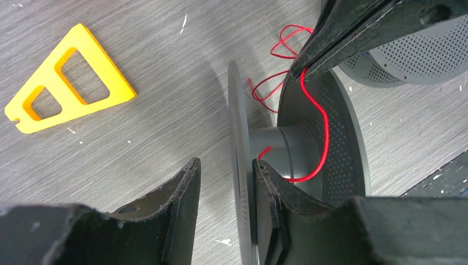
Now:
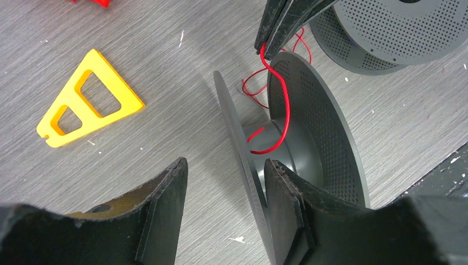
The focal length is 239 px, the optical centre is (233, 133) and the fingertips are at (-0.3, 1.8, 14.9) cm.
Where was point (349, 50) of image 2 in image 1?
[357, 59]
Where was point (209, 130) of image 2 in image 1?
[205, 128]
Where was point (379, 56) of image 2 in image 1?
[391, 71]
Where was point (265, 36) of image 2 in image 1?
[306, 63]
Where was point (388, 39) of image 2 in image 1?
[403, 56]
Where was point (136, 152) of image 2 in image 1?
[123, 145]
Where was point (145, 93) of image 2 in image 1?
[138, 80]
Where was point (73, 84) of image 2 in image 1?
[53, 62]
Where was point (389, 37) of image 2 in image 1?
[404, 53]
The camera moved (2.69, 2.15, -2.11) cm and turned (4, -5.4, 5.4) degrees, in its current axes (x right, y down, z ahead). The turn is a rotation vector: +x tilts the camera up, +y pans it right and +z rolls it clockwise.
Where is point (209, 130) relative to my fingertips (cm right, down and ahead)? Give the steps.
In image 1: (205, 128)
Lens distortion: small
Corrected for the turn = (205, 128) rotated by (-4, 5.4, -5.4) degrees = (228, 146)
Shift in x = 228 - 209 = 19 px
Pixels from centre = 228 - 233 = -5 px
Depth = (focal length · move right - pixels from centre · move ahead) / shift = (239 · 2.69 - (-5) · (-2.11)) / 19 = (642.91 - 10.55) / 19 = 632.36 / 19 = 33.3 cm
Right of the camera = (x - centre x) · depth / focal length = (209 - 233) · 33.3 / 239 = -3.3 cm
Down from the camera = (y - centre y) · depth / focal length = (130 - 133) · 33.3 / 239 = -0.4 cm
From the fingertips = (right, down, depth) - fingertips = (-3.3, -0.4, 33.3) - (-0.3, 1.8, 14.9) = (-3.0, -2.2, 18.4) cm
Between the fingers? no
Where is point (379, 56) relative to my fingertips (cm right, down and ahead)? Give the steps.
In image 1: (391, 71)
Lens distortion: small
Corrected for the turn = (391, 71) rotated by (-4, 5.4, -5.4) degrees = (416, 69)
Shift in x = 416 - 379 = 37 px
Pixels from centre = 416 - 233 = 183 px
Depth = (focal length · move right - pixels from centre · move ahead) / shift = (239 · 2.69 - 183 · (-2.11)) / 37 = (642.91 - (-386.13)) / 37 = 1029.04 / 37 = 27.8 cm
Right of the camera ≈ 17.1 cm
Down from the camera ≈ -9.1 cm
From the fingertips = (right, down, depth) - fingertips = (17.1, -9.1, 27.8) - (-0.3, 1.8, 14.9) = (17.4, -10.9, 12.9) cm
Between the fingers? no
